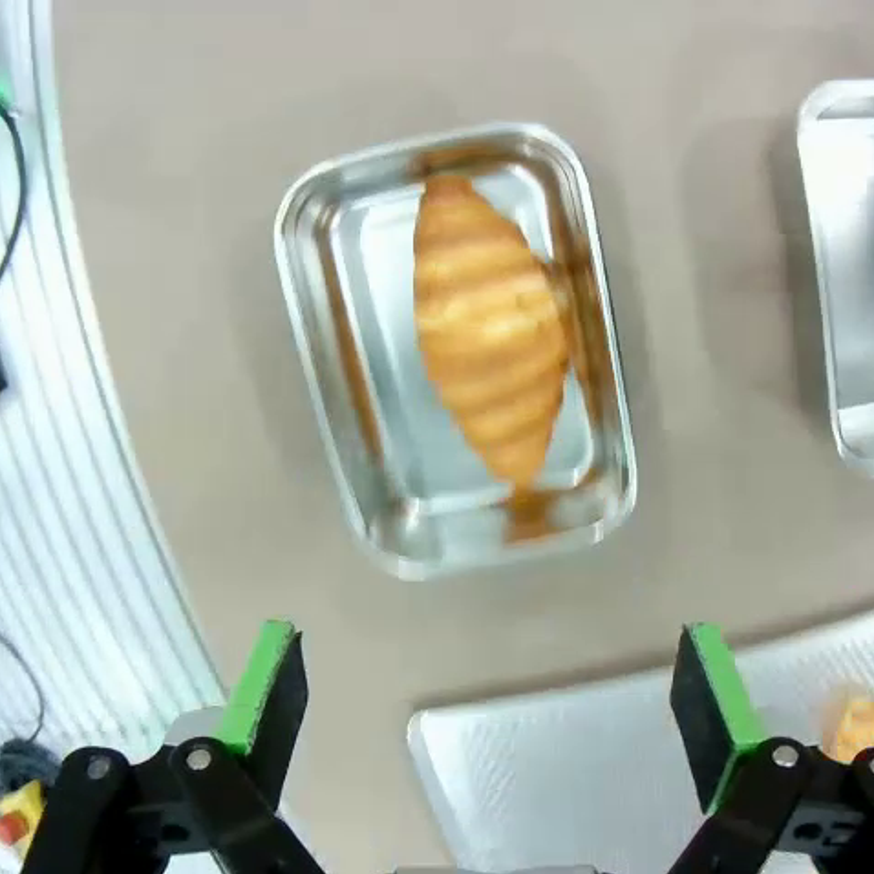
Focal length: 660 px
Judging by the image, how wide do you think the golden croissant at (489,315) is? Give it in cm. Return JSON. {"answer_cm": 6.2}
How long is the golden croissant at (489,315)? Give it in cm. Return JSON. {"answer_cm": 14.8}
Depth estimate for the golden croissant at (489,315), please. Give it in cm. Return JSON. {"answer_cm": 27.1}
